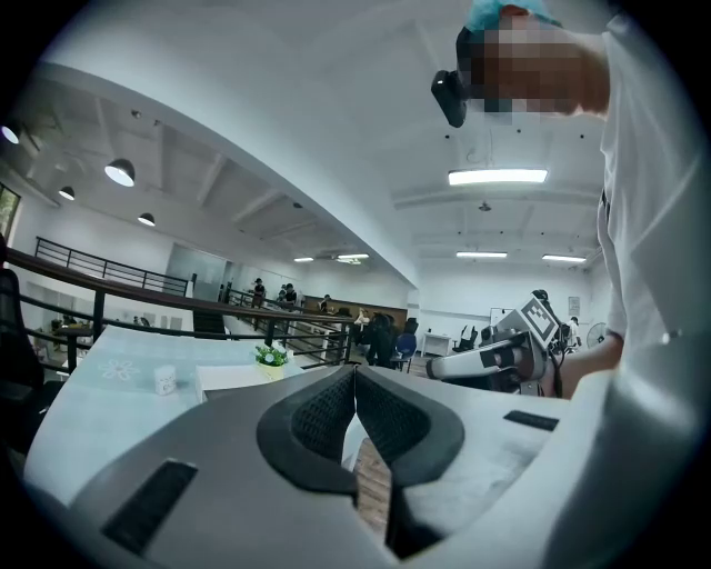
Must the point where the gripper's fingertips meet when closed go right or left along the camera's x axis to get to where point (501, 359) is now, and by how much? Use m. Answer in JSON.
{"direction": "right", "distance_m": 0.164}

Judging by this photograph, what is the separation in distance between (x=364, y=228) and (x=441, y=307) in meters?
3.72

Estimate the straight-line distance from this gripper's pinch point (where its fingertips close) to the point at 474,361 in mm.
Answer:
139

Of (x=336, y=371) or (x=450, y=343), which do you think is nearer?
(x=336, y=371)

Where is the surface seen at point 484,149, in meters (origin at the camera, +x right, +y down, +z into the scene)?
(1.534, -1.593, 1.358)

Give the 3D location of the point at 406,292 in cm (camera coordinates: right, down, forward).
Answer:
(163.0, 26.2, 519.3)

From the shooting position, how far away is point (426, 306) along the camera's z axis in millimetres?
4986

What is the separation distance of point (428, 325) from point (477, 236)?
291.5cm

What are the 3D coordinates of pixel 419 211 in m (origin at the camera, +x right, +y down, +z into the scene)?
(1.396, -1.572, 3.332)

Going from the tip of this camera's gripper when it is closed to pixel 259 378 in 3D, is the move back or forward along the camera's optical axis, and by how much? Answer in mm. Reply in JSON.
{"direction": "forward", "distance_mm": 413}

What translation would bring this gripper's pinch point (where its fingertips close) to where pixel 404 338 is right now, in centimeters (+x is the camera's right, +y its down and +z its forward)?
(88.6, 90.3, 273.6)

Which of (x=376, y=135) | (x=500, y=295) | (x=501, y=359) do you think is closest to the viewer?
(x=501, y=359)

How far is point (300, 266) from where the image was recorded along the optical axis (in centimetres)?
594.1

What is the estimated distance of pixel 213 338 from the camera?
38.07 inches

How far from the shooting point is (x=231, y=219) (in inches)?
175.87

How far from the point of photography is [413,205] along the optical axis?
10.250ft

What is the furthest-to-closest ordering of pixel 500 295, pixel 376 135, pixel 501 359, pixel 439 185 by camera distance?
pixel 500 295 > pixel 439 185 > pixel 376 135 > pixel 501 359

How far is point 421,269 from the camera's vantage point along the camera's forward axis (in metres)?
5.27

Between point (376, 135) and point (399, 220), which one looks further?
point (399, 220)

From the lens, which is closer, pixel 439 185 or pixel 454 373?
pixel 454 373

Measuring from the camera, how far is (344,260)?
581.4 centimetres

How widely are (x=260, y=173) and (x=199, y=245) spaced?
467.6 centimetres

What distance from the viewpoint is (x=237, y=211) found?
4.09 metres

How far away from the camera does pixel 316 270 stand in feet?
19.74

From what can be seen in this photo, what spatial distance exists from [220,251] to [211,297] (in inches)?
61.29

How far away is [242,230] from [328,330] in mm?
4807

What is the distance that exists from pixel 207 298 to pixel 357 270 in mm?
5227
